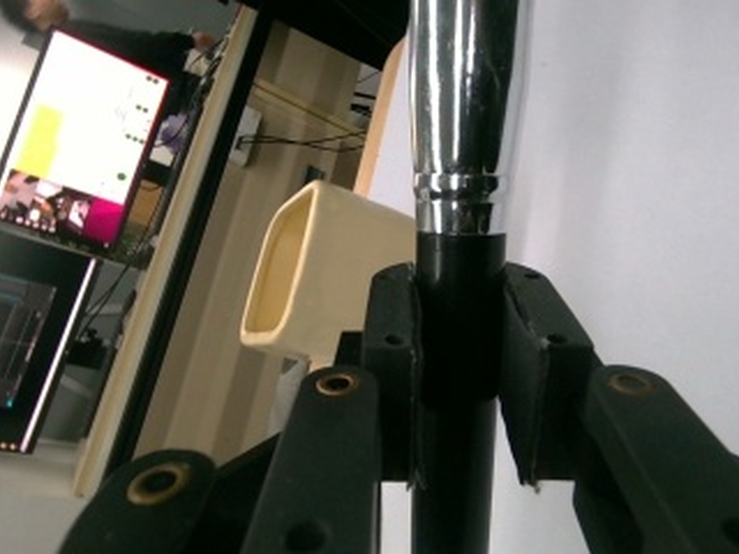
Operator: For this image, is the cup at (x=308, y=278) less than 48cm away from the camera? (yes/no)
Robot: Yes.
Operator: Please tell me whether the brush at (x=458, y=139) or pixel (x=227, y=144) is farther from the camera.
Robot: Pixel (x=227, y=144).
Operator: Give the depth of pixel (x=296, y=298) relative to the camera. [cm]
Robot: 22.3cm.
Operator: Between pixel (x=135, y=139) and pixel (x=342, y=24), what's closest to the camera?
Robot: Pixel (x=342, y=24).
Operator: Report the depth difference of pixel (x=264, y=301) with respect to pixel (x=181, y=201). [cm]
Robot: -108.4cm.
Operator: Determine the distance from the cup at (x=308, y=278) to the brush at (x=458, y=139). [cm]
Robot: 15.9cm.
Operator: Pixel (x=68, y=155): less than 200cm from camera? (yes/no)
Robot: Yes.
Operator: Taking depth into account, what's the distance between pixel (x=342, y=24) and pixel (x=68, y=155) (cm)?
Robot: 93.4cm.
